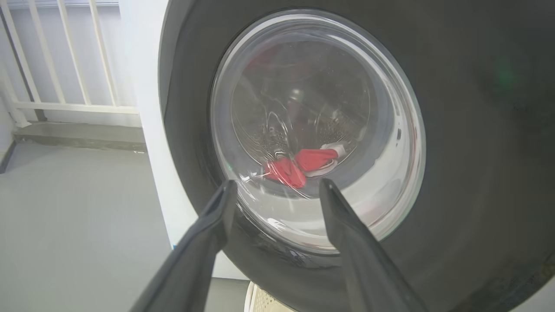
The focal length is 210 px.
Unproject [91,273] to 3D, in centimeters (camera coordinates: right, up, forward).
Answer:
(-51.3, -33.5, 54.5)

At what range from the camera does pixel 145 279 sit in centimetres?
53.2

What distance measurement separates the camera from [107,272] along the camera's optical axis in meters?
0.552

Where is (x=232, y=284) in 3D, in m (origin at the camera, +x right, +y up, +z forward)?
(-0.119, -0.341, 0.535)

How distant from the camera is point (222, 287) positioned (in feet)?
1.723

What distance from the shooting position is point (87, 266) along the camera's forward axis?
56.2 centimetres

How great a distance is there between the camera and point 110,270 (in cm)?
55.8

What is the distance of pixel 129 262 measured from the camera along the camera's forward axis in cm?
58.3

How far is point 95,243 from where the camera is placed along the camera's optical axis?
63.3 cm

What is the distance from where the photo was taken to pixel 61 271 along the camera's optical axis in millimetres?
543

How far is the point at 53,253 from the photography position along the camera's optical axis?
1.943ft
